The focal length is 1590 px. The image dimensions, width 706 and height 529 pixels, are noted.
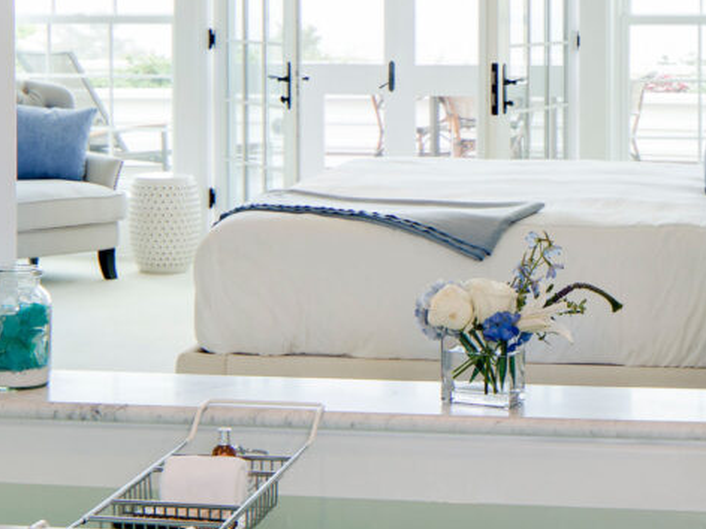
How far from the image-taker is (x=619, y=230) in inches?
171

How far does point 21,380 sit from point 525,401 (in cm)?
86

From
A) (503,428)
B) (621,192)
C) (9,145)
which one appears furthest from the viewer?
(621,192)

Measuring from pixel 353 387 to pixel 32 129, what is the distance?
4981 millimetres

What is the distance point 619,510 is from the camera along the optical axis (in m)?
2.48

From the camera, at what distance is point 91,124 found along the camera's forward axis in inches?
315

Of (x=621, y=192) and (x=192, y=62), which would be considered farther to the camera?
(x=192, y=62)

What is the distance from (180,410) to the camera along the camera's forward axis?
103 inches

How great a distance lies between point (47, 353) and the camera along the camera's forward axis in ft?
9.27

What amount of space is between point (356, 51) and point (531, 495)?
18.8 feet

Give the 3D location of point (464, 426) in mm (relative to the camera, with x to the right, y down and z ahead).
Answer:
(172, 253, 2532)

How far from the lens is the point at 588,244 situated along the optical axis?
4339mm

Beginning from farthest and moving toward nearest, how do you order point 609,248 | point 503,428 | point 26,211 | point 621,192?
1. point 26,211
2. point 621,192
3. point 609,248
4. point 503,428

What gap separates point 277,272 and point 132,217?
373cm

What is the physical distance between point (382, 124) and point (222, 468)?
586cm

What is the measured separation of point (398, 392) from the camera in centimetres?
280

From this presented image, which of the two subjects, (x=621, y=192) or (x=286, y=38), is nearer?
(x=621, y=192)

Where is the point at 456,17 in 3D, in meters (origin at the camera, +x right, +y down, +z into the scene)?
(0.52, -1.24, 7.97)

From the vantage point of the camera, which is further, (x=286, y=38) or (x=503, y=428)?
(x=286, y=38)

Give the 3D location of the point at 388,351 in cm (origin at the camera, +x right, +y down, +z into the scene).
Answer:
(9, 24, 436)

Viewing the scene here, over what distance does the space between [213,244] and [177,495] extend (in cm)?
217

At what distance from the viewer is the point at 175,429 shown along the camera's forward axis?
261 centimetres

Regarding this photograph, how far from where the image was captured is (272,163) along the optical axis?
805 cm
